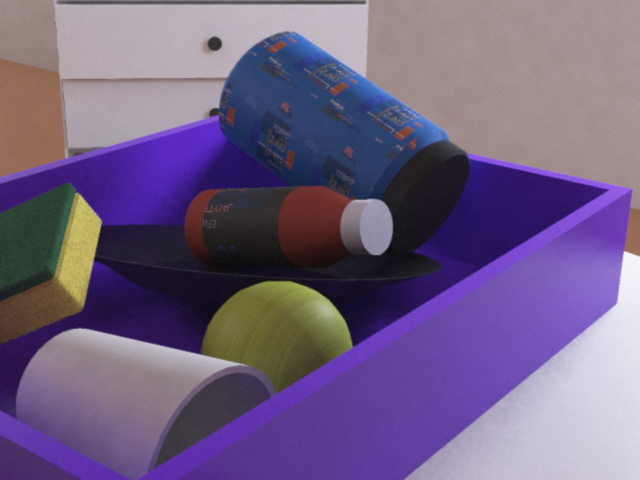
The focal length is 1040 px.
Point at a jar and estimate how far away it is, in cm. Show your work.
Location: (342, 135)
Endpoints: (233, 67), (449, 214)
Size in pixels = √((449 - 233)² + (214 - 67)²) = 261 px
Actual size ≈ 16.1 cm
Distance from the camera = focal length × actual size / size in pixels = 1040 × 16.1 / 261 = 64.2 cm
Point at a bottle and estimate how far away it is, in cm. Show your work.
Location: (284, 227)
Endpoints: (289, 187), (289, 267)
Size in pixels = 267 - 187 = 80 px
Actual size ≈ 4.5 cm
Distance from the camera = focal length × actual size / size in pixels = 1040 × 4.5 / 80 = 58.5 cm
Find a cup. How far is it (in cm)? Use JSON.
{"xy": [132, 398], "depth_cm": 39.4}
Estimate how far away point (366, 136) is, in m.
0.604
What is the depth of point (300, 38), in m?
0.661
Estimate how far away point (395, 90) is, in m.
3.617
